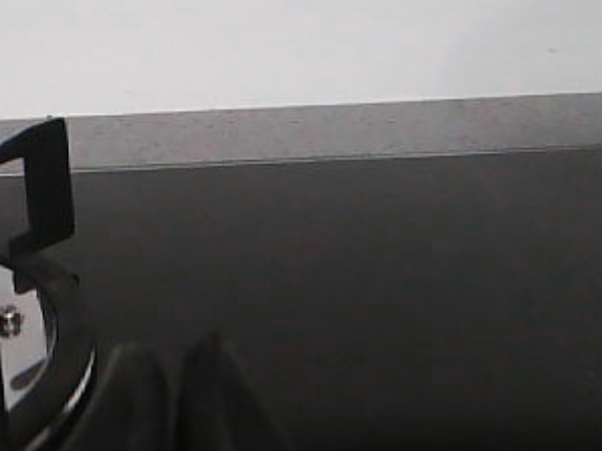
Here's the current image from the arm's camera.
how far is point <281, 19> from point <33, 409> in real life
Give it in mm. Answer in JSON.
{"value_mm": 305}
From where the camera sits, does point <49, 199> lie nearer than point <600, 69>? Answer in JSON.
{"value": true}
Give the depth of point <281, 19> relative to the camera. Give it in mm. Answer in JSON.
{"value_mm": 550}
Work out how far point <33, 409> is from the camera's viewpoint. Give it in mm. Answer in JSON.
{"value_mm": 309}
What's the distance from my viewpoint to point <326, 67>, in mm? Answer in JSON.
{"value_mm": 568}
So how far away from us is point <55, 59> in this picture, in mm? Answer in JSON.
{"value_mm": 539}
